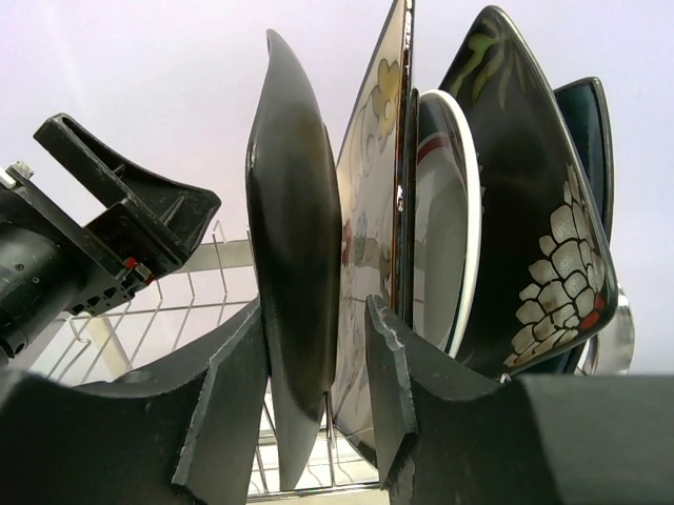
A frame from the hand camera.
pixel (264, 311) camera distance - 11.9 cm
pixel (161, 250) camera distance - 24.0 cm
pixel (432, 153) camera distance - 26.5 cm
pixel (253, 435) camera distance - 11.0 cm
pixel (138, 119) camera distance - 46.4 cm
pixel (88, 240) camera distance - 23.0 cm
